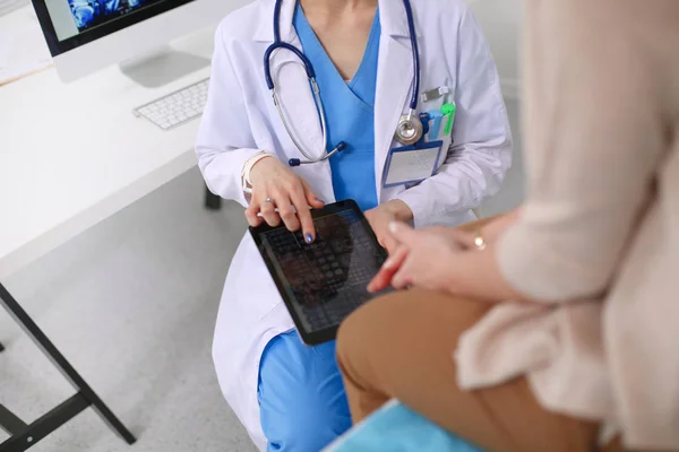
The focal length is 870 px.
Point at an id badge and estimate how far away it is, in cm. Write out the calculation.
Location: (412, 163)
Edge pixels: (385, 177), (443, 146)
Apparent span = sqrt((443 - 385)^2 + (177 - 146)^2) = 66 px
Real span: about 11.2 cm
Distance from the camera = focal length * real span / apparent span = 870 * 11.2 / 66 = 147.6 cm
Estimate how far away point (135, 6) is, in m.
1.68
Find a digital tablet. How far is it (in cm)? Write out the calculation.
Location: (323, 268)
Edge pixels: (302, 340), (342, 201)
Apparent span = sqrt((342 - 302)^2 + (340 - 201)^2) = 145 px
Real span: about 22.0 cm
Distance from the camera = focal length * real span / apparent span = 870 * 22.0 / 145 = 132.0 cm
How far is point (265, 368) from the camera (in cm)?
136.9
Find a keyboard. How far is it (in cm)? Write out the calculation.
Location: (177, 106)
Edge pixels: (137, 115), (206, 94)
Apparent span = sqrt((206 - 137)^2 + (115 - 94)^2) = 72 px
Real span: about 13.7 cm
Distance from the camera = focal length * real span / apparent span = 870 * 13.7 / 72 = 165.5 cm
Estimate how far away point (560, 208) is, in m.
0.93
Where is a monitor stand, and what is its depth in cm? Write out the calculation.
Location: (162, 67)
Edge pixels: (122, 72), (209, 61)
Apparent span = sqrt((209 - 122)^2 + (72 - 61)^2) = 88 px
Real span: about 18.4 cm
Distance from the camera = focal length * real span / apparent span = 870 * 18.4 / 88 = 181.9 cm
